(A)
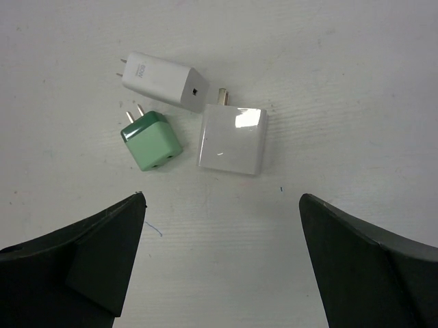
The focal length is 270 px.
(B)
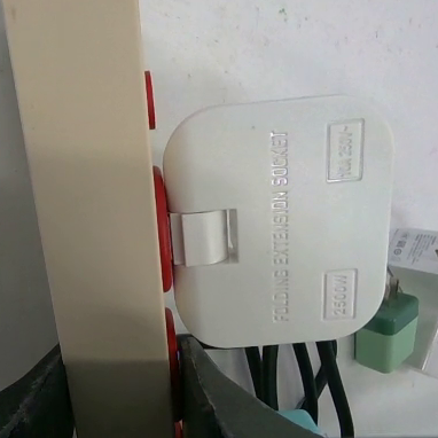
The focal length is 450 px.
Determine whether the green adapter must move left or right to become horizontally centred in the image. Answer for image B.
left
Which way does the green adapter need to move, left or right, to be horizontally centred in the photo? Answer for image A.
right
